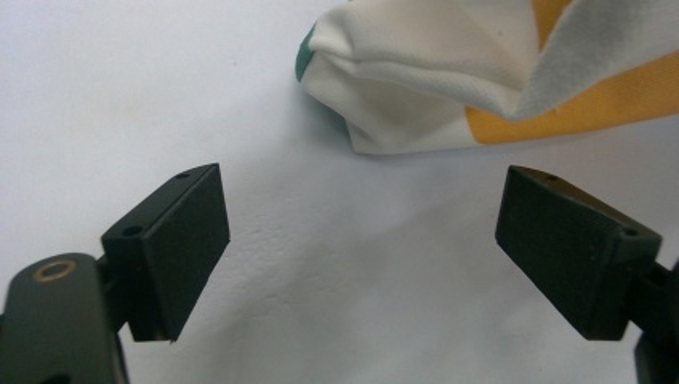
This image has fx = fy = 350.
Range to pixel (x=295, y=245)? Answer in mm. 139 millimeters
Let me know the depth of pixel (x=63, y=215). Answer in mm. 140 millimeters
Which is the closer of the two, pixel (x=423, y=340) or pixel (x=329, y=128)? Pixel (x=423, y=340)
